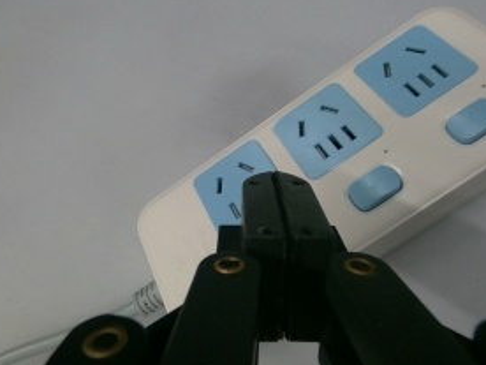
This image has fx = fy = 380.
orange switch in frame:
false
